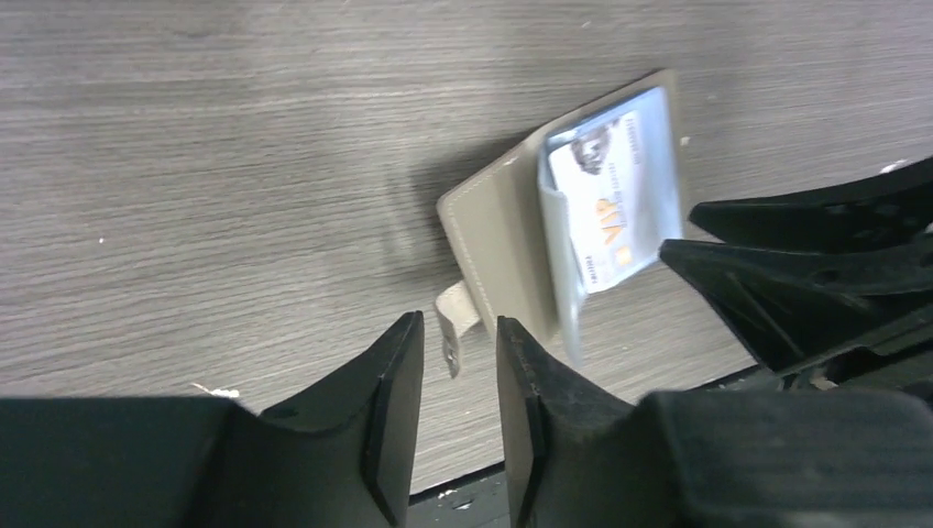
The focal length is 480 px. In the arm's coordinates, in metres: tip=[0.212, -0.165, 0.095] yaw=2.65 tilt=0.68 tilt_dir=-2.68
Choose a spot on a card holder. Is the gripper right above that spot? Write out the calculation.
Card holder: at (496, 208)
Spot straight below the gripper: (382, 251)
Gap right in the image ≈ 0.053 m
Gap up in the image ≈ 0.017 m
Image right, in the arm's axes = (cos(yaw), sin(yaw)) = (cos(2.65), sin(2.65)) = (-0.882, 0.472)
Image up, in the arm's axes = (-sin(yaw), cos(yaw)) = (-0.472, -0.882)
Move = gap right * image right + gap up * image up = 0.053 * (-0.882, 0.472) + 0.017 * (-0.472, -0.882) = (-0.055, 0.010) m
Target = tip + move = (0.212, -0.165) + (-0.055, 0.010) = (0.157, -0.155) m
Distance to move = sqrt((-0.055)^2 + 0.010^2) = 0.056 m
Lined up (within 0.02 m)? 0.056 >= 0.02, so no
